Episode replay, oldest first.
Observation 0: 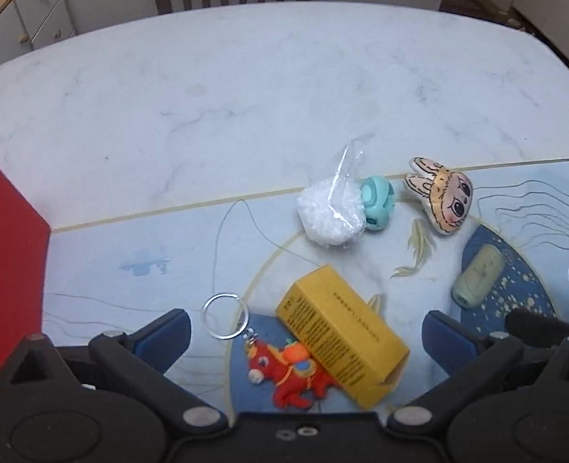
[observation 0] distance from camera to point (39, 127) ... 29.5 centimeters
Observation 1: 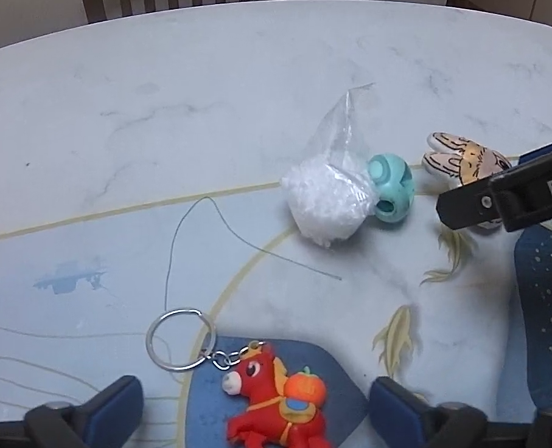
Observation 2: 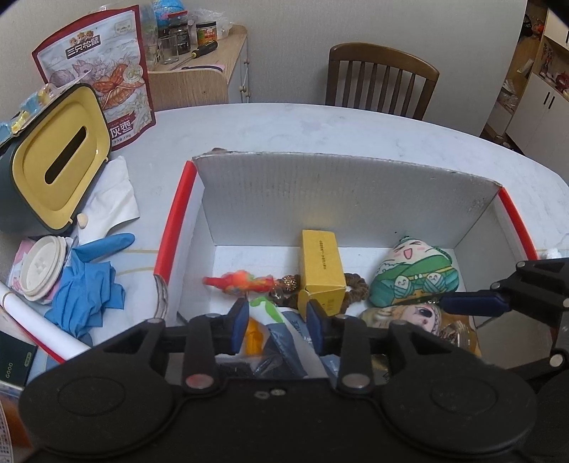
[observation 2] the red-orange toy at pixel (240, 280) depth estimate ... 20.4 centimeters
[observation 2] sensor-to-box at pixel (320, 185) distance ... 19.8 centimeters
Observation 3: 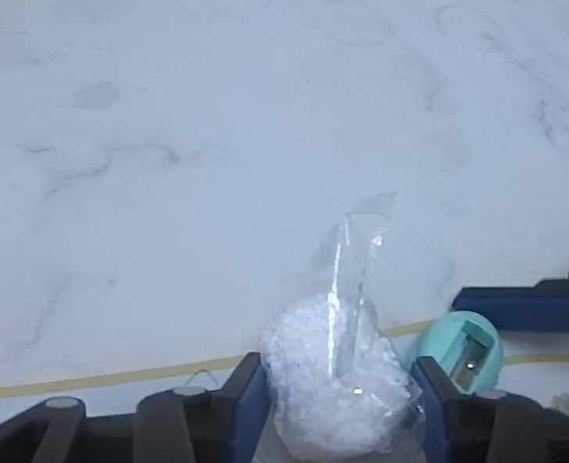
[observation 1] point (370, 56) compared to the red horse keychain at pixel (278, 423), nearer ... The red horse keychain at pixel (278, 423)
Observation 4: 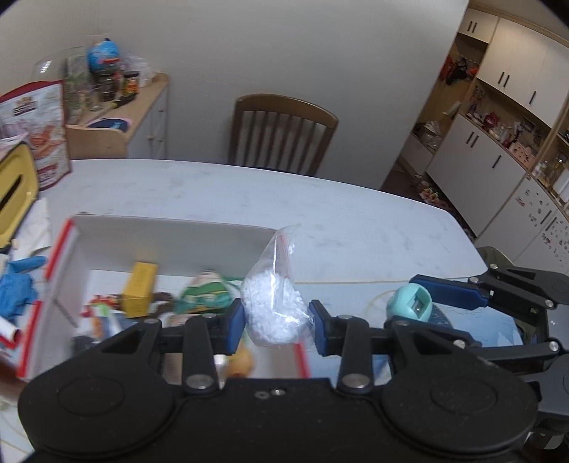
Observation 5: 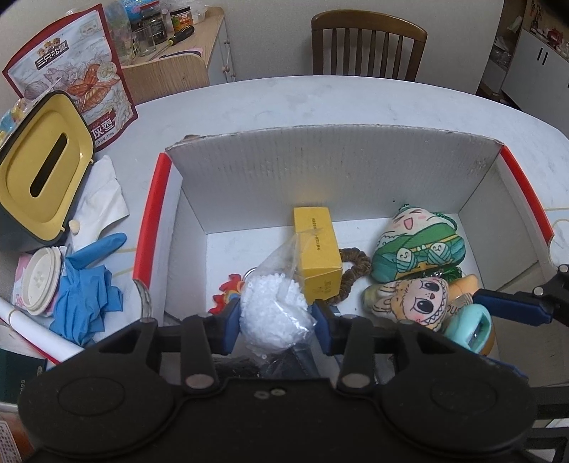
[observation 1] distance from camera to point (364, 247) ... 21.6 centimeters
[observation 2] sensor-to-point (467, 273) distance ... 23.6 centimeters
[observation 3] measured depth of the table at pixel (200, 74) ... 26.3 centimeters
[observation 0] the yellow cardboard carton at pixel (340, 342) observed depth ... 17.4 centimeters
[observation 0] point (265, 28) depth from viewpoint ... 36.7 centimeters
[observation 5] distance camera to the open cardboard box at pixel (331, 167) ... 18.9 centimeters
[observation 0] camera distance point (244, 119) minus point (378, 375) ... 13.0 centimeters
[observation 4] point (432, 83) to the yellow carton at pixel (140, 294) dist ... 153.5 centimeters
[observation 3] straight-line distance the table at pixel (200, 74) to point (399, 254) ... 12.4 centimeters
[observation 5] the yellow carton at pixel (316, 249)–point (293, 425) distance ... 14.4 centimeters
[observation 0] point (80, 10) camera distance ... 81.6 centimeters
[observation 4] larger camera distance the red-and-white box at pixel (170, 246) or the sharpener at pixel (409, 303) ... The red-and-white box
